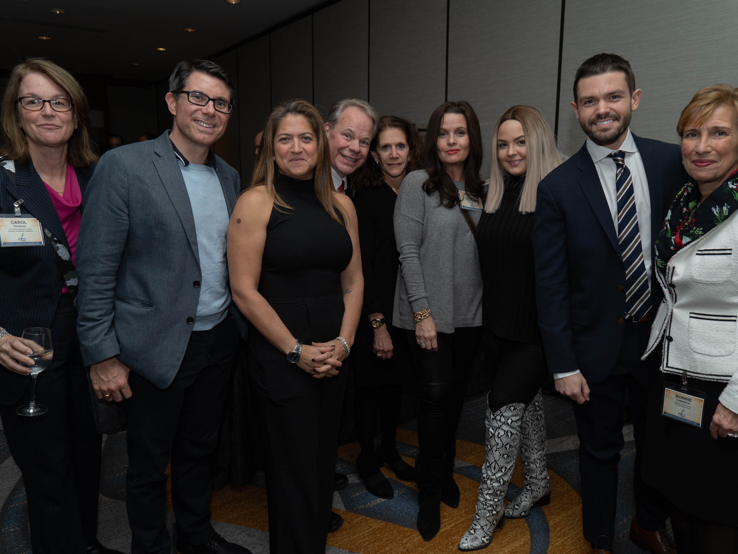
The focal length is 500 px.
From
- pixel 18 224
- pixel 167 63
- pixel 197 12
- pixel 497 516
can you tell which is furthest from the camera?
pixel 167 63

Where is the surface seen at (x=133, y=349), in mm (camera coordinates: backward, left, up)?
(-1640, 758, -234)

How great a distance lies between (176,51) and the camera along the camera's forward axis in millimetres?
9065

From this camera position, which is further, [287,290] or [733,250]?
[287,290]

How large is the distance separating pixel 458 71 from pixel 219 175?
323cm

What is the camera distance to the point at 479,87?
4.22 m

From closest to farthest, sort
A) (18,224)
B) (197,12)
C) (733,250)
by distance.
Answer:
(733,250)
(18,224)
(197,12)

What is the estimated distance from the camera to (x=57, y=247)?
1.69 m

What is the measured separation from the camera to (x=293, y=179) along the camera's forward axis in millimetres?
1714

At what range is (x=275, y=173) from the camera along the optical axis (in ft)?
5.66

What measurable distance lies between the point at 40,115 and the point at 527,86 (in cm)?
328

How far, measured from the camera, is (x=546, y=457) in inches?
108

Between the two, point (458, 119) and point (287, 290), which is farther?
point (458, 119)

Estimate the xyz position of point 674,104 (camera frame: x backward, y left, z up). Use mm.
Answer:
(-2956, -1840, 1040)

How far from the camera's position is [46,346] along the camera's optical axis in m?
1.52

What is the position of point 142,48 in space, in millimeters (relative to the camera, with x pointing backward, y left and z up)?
(-8958, 3987, 4016)

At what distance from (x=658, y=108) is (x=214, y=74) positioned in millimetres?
2681

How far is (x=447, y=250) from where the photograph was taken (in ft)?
6.79

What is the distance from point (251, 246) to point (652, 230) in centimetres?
134

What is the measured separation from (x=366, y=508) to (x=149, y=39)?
849cm

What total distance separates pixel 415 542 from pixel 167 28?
26.0 feet

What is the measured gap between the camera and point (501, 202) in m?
2.05
